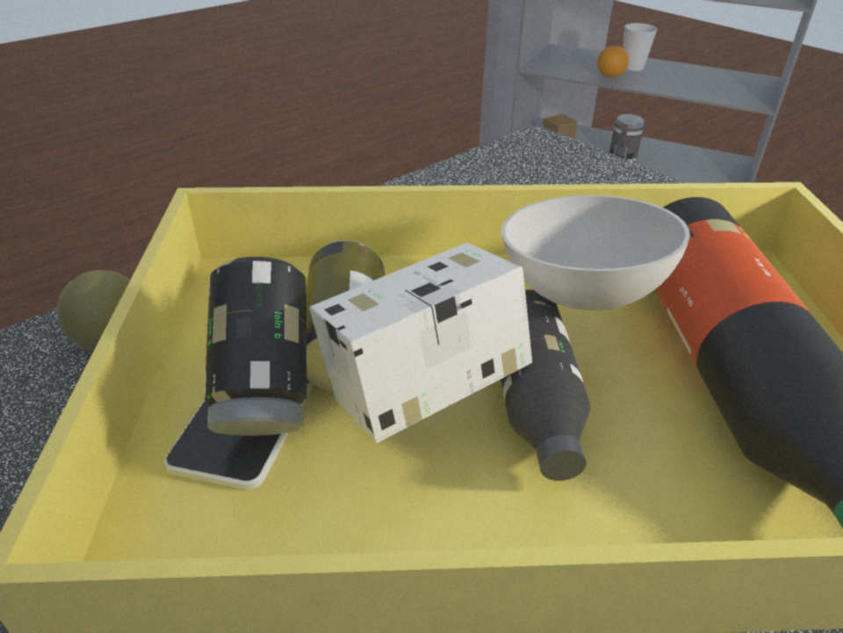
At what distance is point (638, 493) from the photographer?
0.45 metres

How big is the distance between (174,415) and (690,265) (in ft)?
1.37

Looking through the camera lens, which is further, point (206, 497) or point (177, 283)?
point (177, 283)

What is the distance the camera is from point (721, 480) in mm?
460

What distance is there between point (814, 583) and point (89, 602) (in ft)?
1.21

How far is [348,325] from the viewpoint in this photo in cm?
40.3

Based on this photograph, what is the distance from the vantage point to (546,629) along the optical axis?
368mm

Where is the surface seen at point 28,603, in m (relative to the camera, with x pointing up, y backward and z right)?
(-0.141, -0.330, -0.193)

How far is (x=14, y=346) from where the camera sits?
565mm

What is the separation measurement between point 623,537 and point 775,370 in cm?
14.5

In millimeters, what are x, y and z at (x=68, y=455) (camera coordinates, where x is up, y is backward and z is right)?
(-81, -392, -205)

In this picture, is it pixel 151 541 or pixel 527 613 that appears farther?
pixel 151 541

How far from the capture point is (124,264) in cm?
222.1

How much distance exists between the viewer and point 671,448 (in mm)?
482

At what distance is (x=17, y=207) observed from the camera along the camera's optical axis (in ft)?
8.22

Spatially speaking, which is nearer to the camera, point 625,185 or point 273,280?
point 273,280

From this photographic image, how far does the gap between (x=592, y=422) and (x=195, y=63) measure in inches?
154.27
